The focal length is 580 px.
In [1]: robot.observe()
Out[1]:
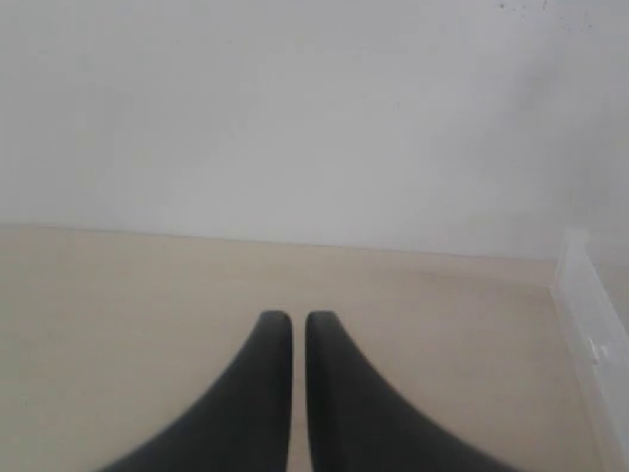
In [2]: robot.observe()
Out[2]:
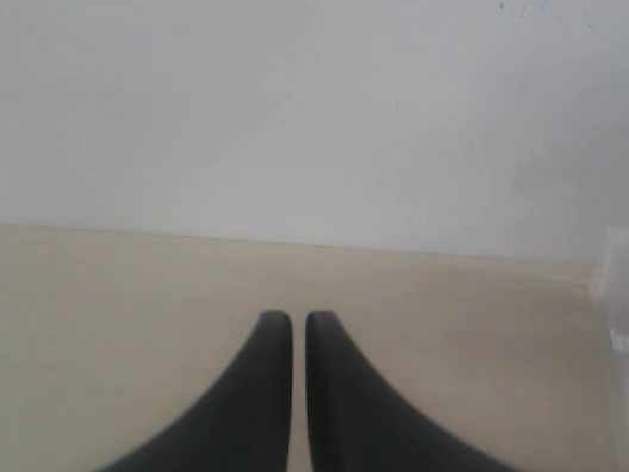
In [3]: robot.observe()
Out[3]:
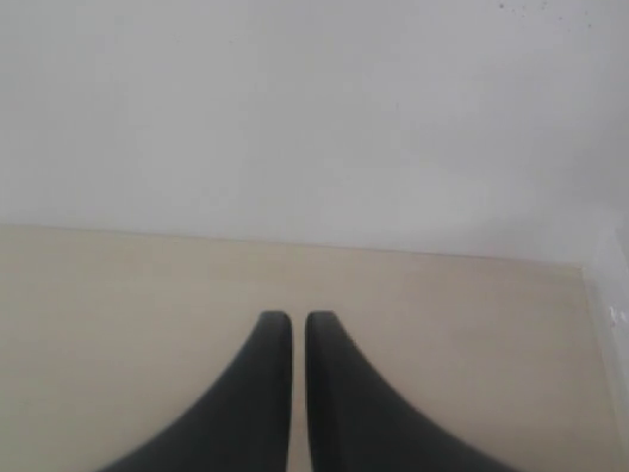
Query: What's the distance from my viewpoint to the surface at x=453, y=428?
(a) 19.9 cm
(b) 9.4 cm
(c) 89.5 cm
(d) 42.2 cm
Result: d
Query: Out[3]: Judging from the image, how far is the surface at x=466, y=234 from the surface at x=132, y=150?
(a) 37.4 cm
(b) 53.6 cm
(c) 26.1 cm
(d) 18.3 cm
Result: a
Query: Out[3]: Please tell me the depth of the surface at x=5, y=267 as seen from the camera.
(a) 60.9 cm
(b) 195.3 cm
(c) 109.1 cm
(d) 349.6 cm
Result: a
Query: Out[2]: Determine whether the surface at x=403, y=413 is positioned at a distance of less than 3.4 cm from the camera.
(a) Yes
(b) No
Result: b
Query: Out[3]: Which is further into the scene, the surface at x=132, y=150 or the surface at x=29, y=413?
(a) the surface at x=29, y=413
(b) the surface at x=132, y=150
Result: b
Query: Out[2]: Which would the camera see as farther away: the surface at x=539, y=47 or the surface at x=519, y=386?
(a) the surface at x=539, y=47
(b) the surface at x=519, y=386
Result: a
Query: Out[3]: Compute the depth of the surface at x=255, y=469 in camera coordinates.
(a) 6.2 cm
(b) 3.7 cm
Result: a
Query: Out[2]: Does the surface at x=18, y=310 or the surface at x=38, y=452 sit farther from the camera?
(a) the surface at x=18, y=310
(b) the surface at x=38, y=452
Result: a
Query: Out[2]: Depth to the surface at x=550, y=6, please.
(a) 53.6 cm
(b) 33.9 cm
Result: a
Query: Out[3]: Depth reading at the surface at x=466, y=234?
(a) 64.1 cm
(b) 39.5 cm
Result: a
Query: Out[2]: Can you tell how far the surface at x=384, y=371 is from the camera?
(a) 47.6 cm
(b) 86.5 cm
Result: a
